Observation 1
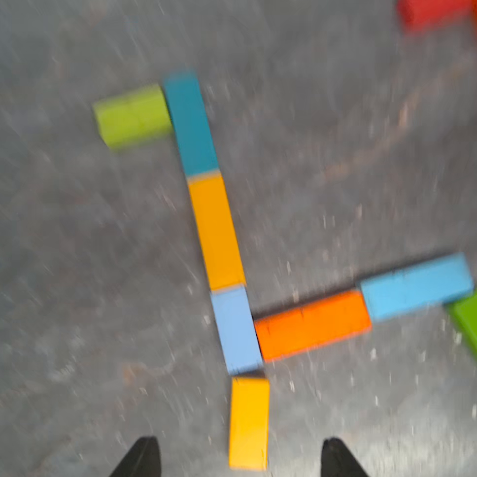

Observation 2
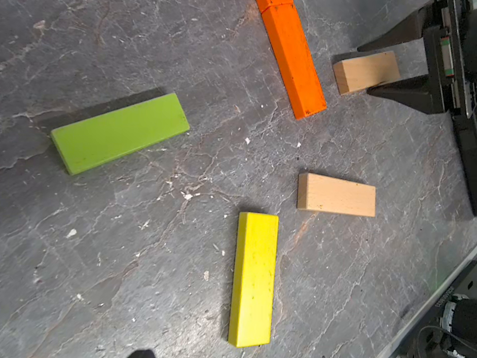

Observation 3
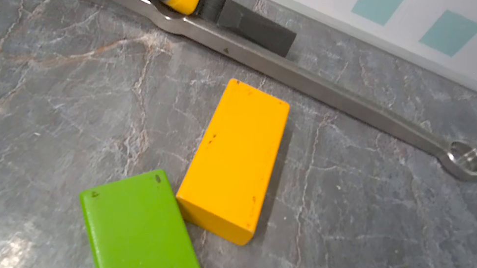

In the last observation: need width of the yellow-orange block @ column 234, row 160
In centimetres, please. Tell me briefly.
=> It measures about 2.9 centimeters.
